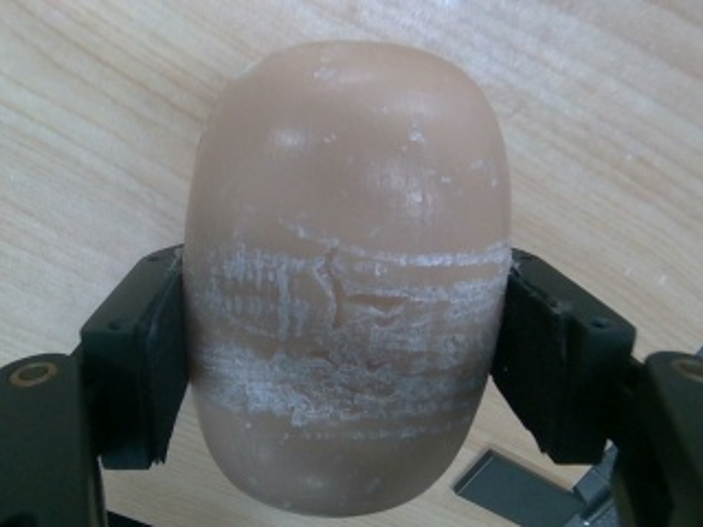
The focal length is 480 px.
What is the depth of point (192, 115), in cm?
12.2
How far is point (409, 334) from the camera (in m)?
0.07
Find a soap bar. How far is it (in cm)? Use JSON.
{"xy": [346, 244], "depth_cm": 7.0}
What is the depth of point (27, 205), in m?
0.13
